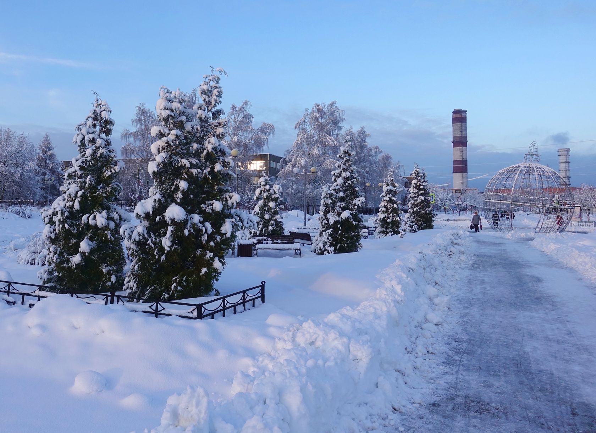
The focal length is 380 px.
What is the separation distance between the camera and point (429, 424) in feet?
16.1

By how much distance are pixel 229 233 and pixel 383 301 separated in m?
4.03

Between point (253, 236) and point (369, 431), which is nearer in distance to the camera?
point (369, 431)

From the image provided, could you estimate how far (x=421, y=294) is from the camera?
10570mm

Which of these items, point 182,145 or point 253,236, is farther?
point 253,236

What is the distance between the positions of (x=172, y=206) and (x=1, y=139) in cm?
5287

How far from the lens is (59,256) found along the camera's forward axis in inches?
410

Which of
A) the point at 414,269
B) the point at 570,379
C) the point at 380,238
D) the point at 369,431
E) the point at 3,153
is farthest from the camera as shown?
the point at 3,153

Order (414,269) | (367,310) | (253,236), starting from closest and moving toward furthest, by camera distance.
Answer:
1. (367,310)
2. (414,269)
3. (253,236)

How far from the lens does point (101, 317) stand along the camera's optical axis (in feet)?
22.1

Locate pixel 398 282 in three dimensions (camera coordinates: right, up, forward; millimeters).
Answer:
(2731, -1776, 10297)

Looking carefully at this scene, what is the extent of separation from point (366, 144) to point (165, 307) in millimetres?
45713

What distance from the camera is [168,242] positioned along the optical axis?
927 centimetres

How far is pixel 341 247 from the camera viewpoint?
62.0 ft

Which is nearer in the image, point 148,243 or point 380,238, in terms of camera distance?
point 148,243

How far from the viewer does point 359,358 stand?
574 cm

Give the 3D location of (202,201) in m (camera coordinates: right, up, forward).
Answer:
(-2.51, 0.40, 9.99)

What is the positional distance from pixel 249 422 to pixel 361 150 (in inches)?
1910

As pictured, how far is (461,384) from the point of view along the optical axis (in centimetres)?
596

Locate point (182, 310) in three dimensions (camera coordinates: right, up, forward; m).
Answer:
(-2.37, -1.93, 7.80)

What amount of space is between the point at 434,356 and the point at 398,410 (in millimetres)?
2113

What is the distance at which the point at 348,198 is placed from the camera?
19.6 m

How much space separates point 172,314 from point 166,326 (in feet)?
3.42
